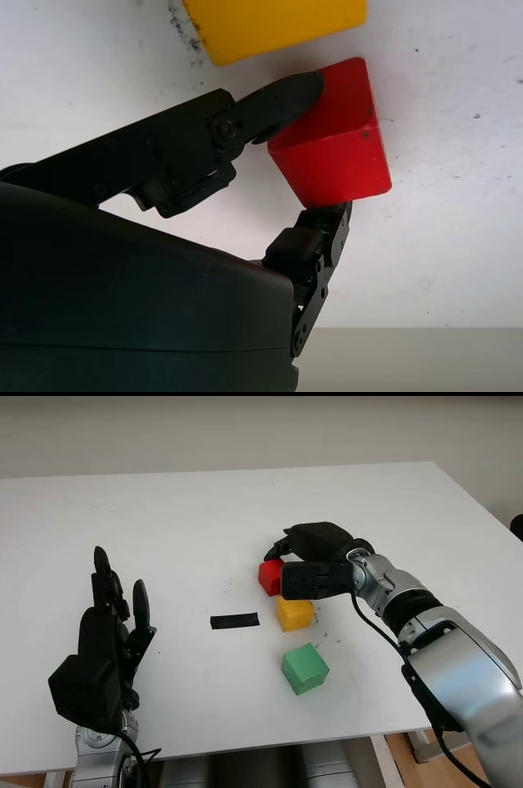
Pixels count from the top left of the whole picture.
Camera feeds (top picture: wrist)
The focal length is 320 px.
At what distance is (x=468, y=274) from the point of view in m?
0.342

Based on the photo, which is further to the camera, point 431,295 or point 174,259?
point 431,295

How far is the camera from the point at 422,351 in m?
0.539

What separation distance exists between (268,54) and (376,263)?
0.834ft

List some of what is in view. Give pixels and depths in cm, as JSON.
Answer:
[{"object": "yellow block", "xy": [269, 24], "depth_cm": 9.1}, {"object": "red block", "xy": [334, 152], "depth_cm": 12.4}]

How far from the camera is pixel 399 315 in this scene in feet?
1.585

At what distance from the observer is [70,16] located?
13.9cm

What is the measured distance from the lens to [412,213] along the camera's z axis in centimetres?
25.2

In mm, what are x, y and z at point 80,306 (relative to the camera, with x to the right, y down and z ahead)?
(-29, 17, 50)

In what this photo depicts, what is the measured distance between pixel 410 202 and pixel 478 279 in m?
0.189

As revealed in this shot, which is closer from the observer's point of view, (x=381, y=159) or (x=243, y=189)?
(x=381, y=159)

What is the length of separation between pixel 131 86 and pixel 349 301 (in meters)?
0.380

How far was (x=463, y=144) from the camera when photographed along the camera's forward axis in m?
0.190

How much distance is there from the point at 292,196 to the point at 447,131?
107 mm

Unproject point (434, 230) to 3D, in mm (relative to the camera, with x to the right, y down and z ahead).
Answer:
(140, 28, 270)

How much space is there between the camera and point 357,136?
0.393 ft

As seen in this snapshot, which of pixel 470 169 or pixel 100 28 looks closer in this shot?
pixel 100 28

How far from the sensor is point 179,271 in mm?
63
